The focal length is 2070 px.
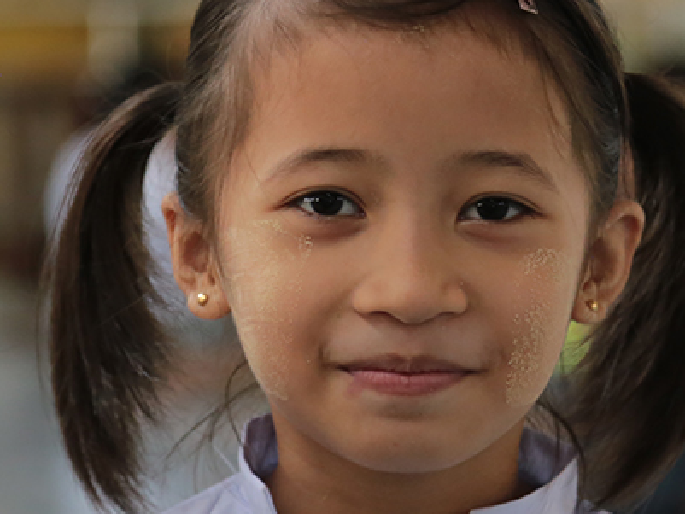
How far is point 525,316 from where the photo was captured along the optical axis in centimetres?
89

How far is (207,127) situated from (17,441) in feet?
12.9

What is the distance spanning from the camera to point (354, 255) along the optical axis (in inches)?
34.7

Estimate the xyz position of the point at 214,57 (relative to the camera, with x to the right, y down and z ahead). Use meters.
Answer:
(-0.06, -0.09, 0.97)

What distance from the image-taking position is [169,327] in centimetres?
111

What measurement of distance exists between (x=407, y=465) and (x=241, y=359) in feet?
0.73

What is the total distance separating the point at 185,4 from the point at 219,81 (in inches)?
231

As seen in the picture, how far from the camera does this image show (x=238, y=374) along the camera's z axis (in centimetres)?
111

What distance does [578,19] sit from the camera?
36.6 inches

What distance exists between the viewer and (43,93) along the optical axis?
703 cm

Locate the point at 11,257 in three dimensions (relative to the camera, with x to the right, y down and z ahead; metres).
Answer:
(-1.04, 0.00, 6.71)

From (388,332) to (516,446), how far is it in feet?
0.46

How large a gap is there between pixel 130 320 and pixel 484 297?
26 centimetres

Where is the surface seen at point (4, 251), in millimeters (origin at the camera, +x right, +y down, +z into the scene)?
(-1063, -15, 6733)

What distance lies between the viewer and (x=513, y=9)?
0.91m

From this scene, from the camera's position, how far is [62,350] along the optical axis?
3.51 feet

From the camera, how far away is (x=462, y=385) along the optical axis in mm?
885

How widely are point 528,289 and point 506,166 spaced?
0.05m
